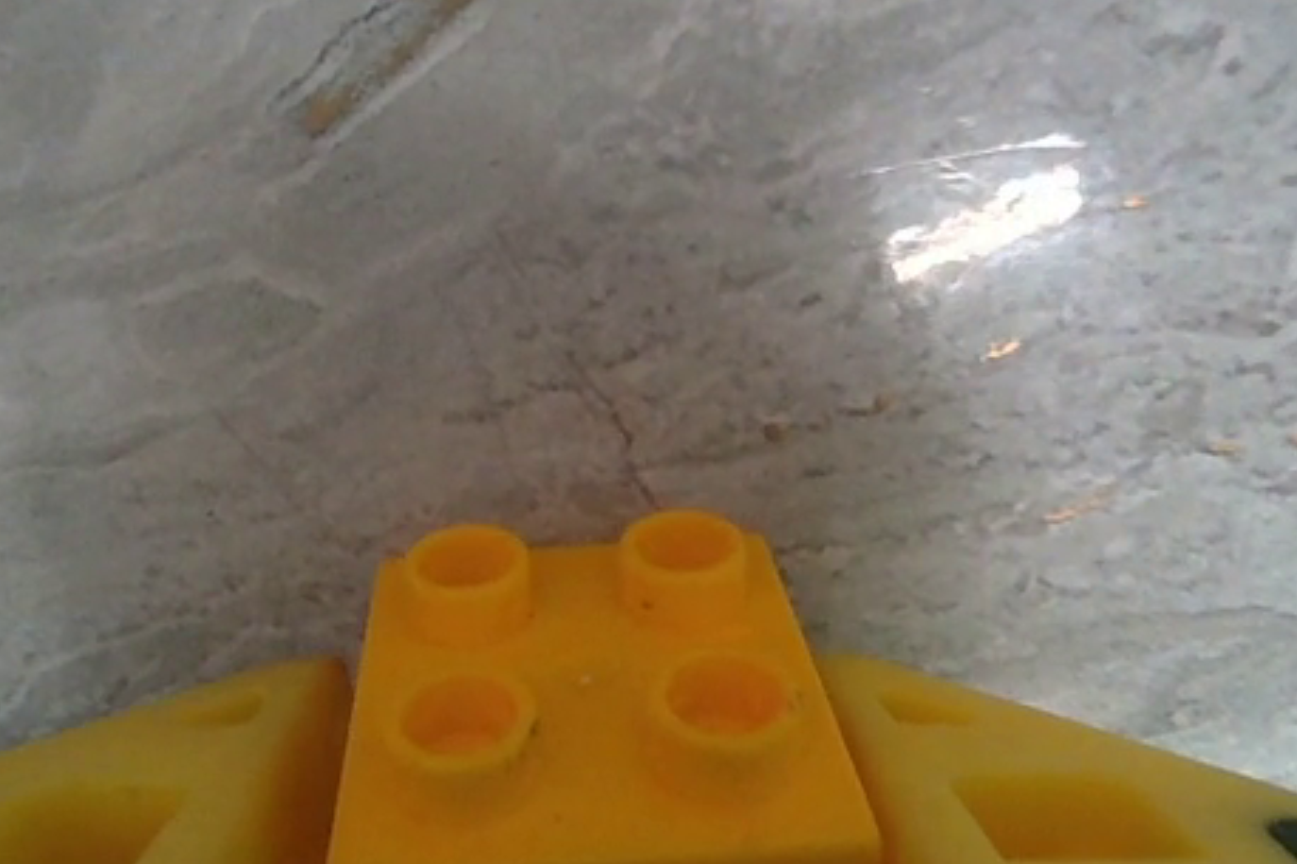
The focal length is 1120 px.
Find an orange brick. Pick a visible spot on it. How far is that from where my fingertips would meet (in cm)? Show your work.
Where the fingertips would meet: pixel (567, 717), depth ~ 9.3 cm
Orange brick: pixel (610, 837), depth ~ 6.3 cm
Forward = object depth - fingertip depth = 6.3 - 9.3 = -3.0 cm
Right of the fingertips ~ 0.2 cm
Down from the fingertips ~ -0.4 cm
Straight-line distance = sqrt(forward**2 + right**2 + down**2) = sqrt((-3.0)**2 + 0.2**2 + (-0.4)**2) = 3.0 cm
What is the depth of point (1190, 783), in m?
0.066
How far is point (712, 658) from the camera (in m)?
0.070
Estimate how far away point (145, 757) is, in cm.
7.2
